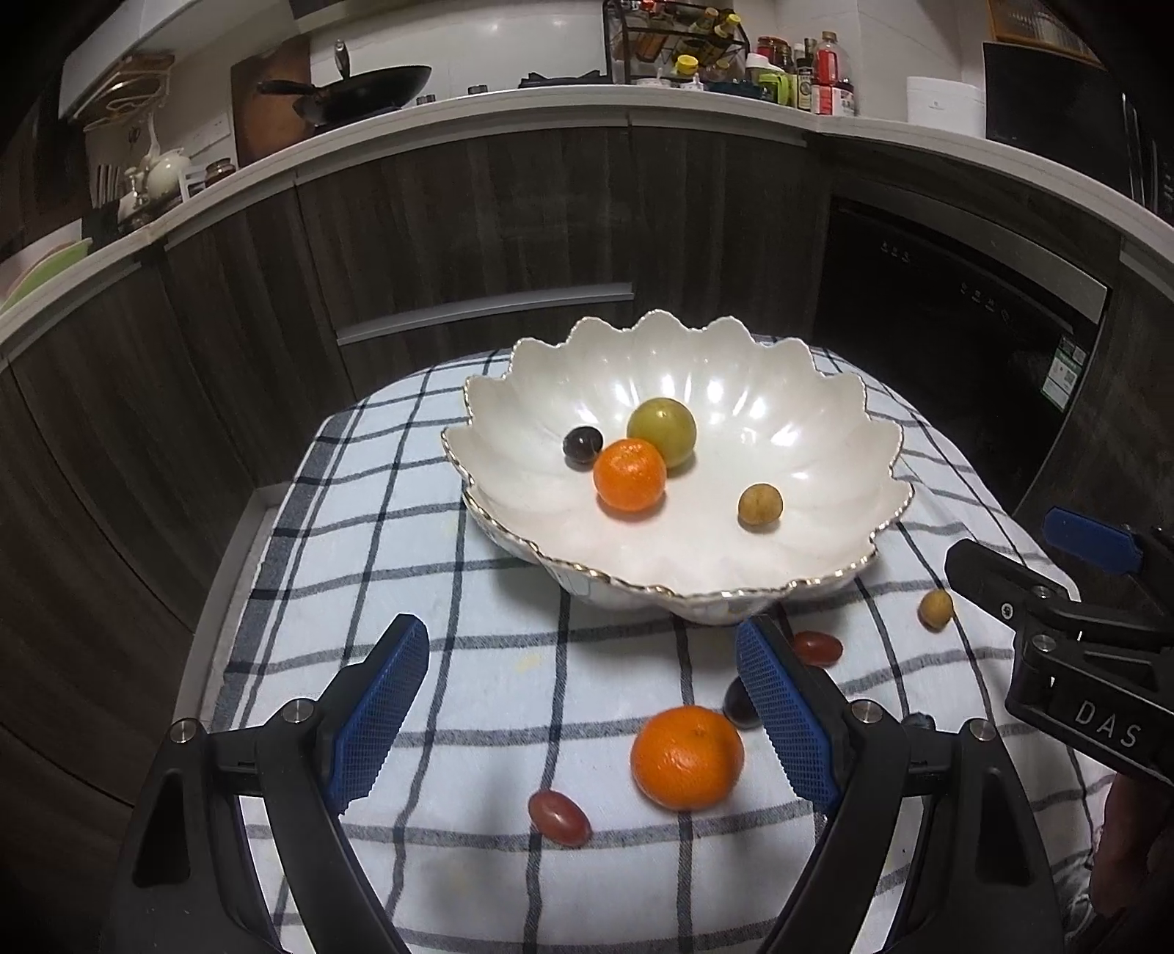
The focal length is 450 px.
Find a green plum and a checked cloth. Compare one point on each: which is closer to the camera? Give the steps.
Green plum: at (662, 422), depth ≈ 27.9 cm
Checked cloth: at (540, 687), depth ≈ 20.4 cm
Depths: 20.4 < 27.9
Answer: checked cloth
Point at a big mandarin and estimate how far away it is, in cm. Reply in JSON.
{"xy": [687, 753], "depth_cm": 14.5}
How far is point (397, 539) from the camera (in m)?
0.28
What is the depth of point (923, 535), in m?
0.25
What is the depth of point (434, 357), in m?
0.81
